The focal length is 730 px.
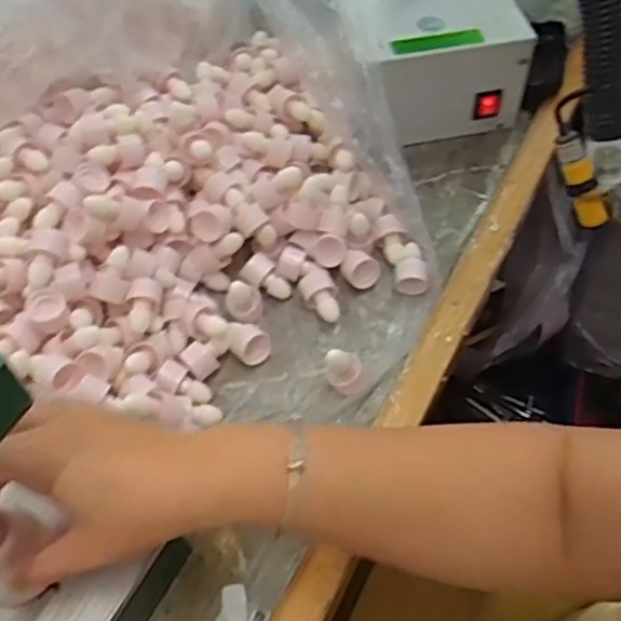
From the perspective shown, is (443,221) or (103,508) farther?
(443,221)

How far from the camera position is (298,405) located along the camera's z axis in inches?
21.20

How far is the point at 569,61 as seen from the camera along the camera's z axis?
0.666 m

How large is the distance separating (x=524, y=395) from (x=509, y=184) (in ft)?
2.342

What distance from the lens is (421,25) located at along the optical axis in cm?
60.9

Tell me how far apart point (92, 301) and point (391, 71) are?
30.6cm

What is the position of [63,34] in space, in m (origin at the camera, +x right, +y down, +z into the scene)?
(-0.188, -0.210, 0.540)

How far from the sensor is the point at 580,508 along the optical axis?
0.367 metres

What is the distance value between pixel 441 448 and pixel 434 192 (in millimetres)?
317

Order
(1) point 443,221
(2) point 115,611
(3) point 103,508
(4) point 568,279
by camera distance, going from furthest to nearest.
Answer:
1. (4) point 568,279
2. (1) point 443,221
3. (2) point 115,611
4. (3) point 103,508

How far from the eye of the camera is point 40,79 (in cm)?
59.0

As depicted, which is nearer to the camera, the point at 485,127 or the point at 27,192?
the point at 27,192

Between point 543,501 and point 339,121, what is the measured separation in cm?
33.2

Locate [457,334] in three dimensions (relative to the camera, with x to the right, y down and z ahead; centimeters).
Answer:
(10.9, 1.7, 54.1)

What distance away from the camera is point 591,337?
1.085 m

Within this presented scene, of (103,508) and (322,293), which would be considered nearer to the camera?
(103,508)

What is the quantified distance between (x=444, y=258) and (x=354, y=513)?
0.281 m

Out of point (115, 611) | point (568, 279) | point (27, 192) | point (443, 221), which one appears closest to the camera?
point (115, 611)

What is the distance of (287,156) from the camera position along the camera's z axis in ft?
2.021

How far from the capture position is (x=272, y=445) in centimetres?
38.4

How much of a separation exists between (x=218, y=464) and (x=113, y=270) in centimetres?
21.3

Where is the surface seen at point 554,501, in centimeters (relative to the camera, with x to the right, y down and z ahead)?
(12.3, 9.5, 37.2)

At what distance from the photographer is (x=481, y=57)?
0.611 meters
